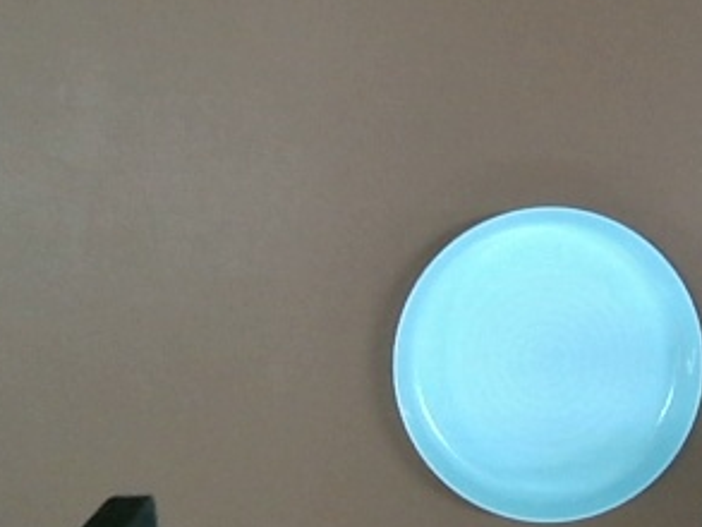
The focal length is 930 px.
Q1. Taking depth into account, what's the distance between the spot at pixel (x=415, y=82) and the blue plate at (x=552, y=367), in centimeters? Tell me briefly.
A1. It comes to 19.3 cm.

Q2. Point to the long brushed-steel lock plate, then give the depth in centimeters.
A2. I'd need a view that shows the long brushed-steel lock plate, and this one doesn't.

